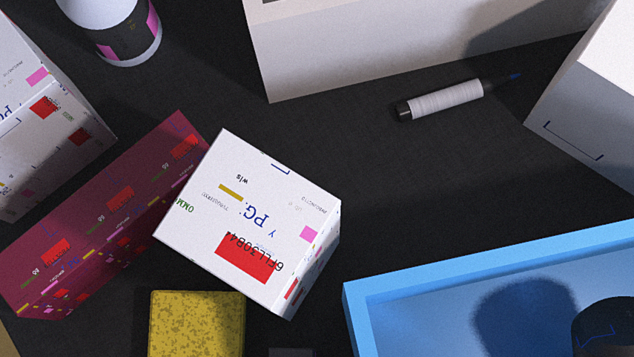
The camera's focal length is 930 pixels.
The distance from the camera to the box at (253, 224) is 475 mm.
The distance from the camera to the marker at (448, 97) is 675 mm.
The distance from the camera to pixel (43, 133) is 583 mm.
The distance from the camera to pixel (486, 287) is 661 mm.
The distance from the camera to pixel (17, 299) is 577 mm.
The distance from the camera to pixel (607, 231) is 500 mm.
